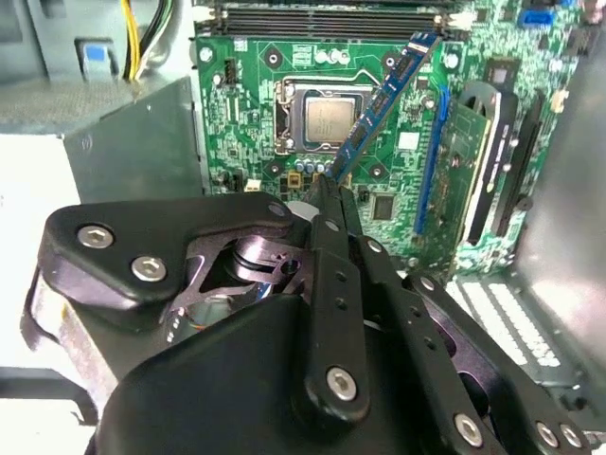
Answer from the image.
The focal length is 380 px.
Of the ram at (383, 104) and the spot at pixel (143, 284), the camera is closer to the spot at pixel (143, 284).
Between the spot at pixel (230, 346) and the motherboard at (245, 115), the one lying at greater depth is the motherboard at (245, 115).
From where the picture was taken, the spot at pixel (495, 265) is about 31 centimetres away.
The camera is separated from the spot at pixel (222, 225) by 10 centimetres.
